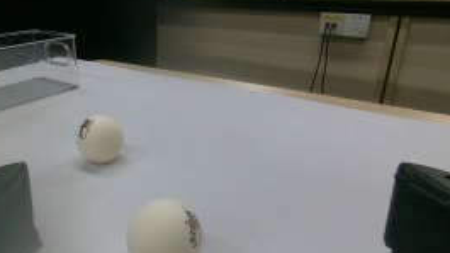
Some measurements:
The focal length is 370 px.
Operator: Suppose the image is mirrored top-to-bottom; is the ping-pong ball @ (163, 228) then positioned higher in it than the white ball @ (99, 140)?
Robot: yes
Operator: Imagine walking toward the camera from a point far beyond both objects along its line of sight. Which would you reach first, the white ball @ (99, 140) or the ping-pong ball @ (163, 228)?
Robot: the white ball
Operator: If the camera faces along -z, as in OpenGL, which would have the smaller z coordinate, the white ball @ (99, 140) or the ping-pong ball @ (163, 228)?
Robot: the white ball
